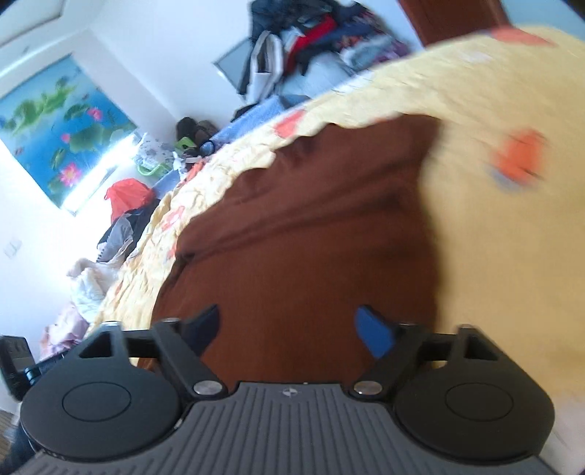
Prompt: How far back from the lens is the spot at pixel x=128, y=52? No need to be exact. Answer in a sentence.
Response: In this image, the depth of the spot at pixel x=128, y=52 is roughly 209 centimetres.

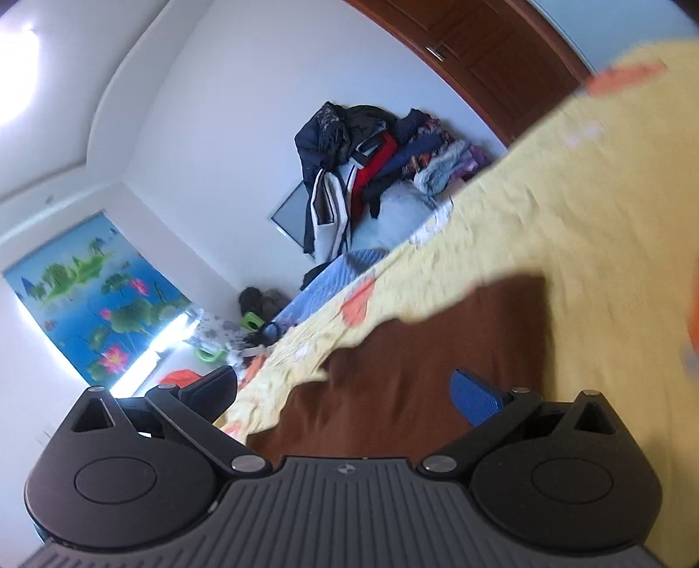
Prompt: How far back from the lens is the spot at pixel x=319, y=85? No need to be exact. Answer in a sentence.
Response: In this image, the depth of the spot at pixel x=319, y=85 is roughly 199 centimetres.

